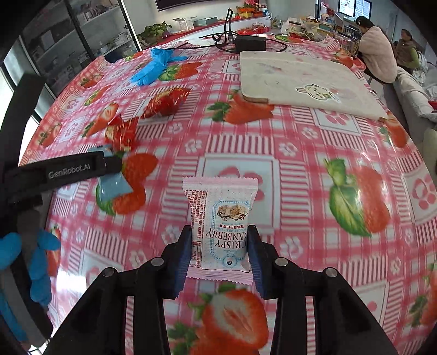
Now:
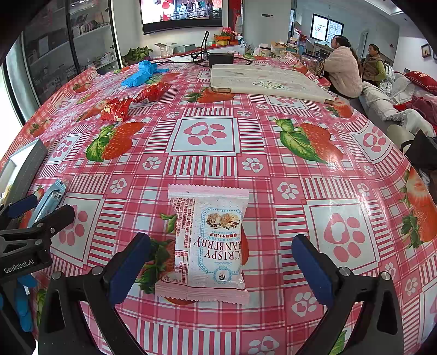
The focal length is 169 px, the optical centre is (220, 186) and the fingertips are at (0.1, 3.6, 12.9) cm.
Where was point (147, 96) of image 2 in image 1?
[157, 110]
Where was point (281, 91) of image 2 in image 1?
[332, 104]
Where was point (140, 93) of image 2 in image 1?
[149, 105]
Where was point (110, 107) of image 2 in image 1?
[112, 132]
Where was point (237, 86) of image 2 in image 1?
[277, 95]
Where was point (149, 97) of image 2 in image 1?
[161, 111]
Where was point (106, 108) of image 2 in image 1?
[108, 133]
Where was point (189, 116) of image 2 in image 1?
[215, 152]
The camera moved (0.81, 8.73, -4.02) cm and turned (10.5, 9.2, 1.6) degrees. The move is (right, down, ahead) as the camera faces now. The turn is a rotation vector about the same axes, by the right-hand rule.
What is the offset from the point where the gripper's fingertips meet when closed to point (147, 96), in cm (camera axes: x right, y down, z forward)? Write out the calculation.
Same point in image 1: (157, 110)
Lens distortion: too large to triangulate
Depth by eye ≈ 22.3 cm
Right of the camera ≈ -11.6 cm
Down from the camera ≈ -14.4 cm
From the fingertips = (right, down, depth) - fingertips = (-11.6, -14.4, 22.3) - (0.1, 3.6, 12.9) = (-11.7, -18.0, 9.4) cm
Is that point where the fingertips would close? no
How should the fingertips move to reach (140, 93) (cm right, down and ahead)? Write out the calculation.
Same point in image 1: (149, 105)
Lens distortion: too large to triangulate
Depth by eye ≈ 22.1 cm
Right of the camera ≈ -13.0 cm
Down from the camera ≈ -15.2 cm
From the fingertips = (right, down, depth) - fingertips = (-13.0, -15.2, 22.1) - (0.1, 3.6, 12.9) = (-13.1, -18.8, 9.2) cm
Is that point where the fingertips would close? no
